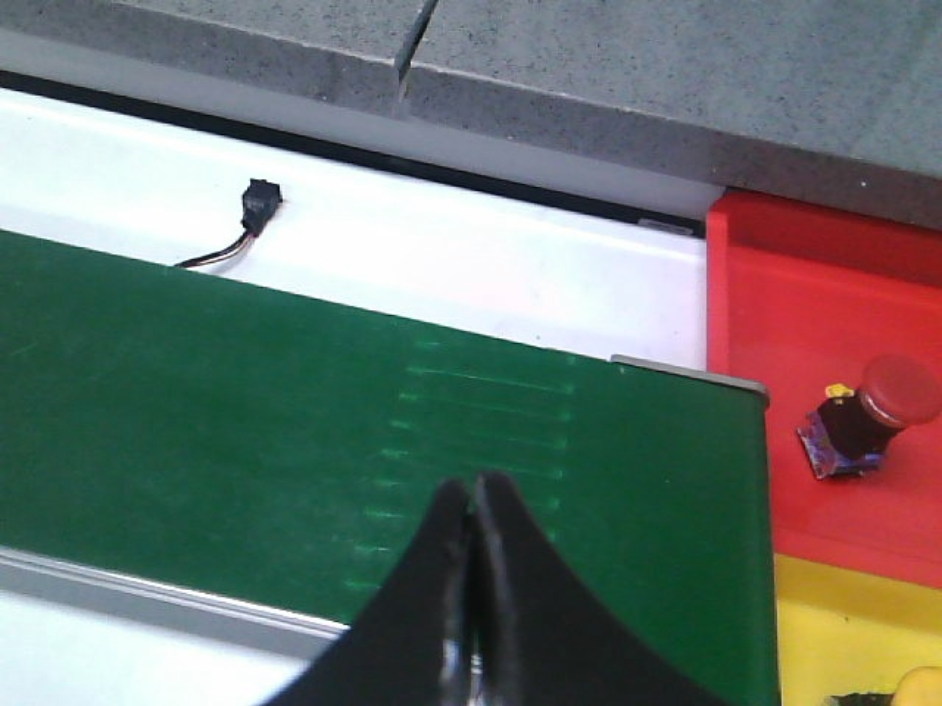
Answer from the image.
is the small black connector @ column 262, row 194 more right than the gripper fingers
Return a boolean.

false

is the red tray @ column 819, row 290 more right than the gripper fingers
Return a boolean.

true

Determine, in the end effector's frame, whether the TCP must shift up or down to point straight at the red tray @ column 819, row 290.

down

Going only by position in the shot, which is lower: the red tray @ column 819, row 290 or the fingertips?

the fingertips

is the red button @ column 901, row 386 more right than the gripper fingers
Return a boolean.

true

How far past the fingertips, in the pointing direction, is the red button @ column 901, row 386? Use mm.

approximately 220 millimetres

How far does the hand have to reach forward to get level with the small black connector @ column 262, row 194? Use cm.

approximately 38.9 centimetres

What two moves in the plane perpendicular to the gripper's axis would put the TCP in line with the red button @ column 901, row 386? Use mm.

right 209 millimetres, down 75 millimetres

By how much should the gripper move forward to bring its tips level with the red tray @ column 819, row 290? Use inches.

approximately 14.4 inches

